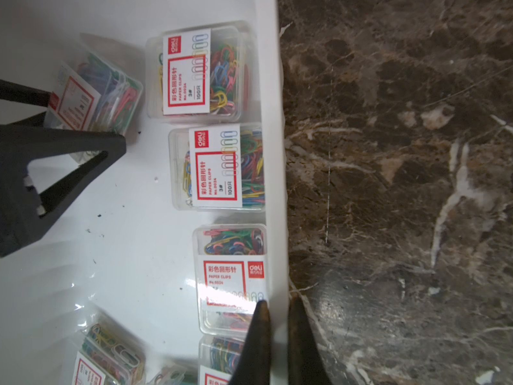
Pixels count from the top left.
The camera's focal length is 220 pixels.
the label near (184, 46) left or right of hand: left
the large shallow white plastic tray near (115, 259) forward separation from the gripper tips along the tool axis: 78 mm
fingers to the label near (184, 46) forward along the gripper's pointing direction: 92 mm
